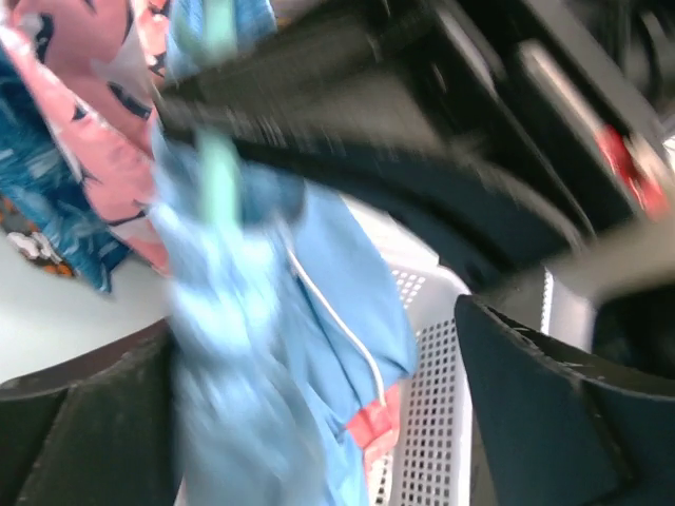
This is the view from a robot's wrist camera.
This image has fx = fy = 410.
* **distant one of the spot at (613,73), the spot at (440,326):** The spot at (440,326).
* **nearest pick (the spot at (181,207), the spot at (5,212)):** The spot at (181,207).
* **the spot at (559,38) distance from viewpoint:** 4.1in.
